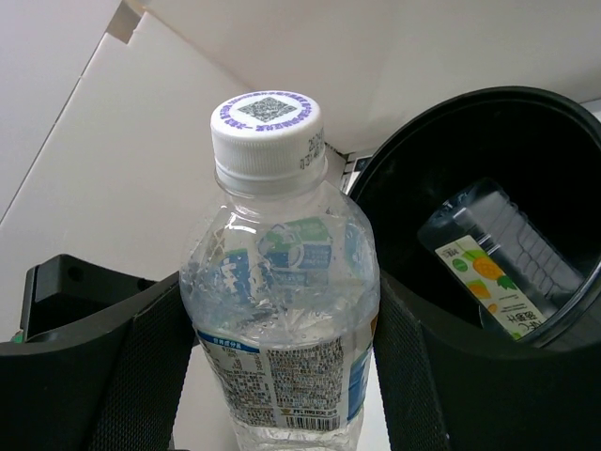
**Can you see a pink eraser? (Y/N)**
N

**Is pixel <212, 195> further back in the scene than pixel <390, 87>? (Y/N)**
Y

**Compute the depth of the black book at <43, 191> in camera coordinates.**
This image doesn't seem to have a black book in it.

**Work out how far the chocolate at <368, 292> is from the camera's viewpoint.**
I can't tell, because I don't see any chocolate.

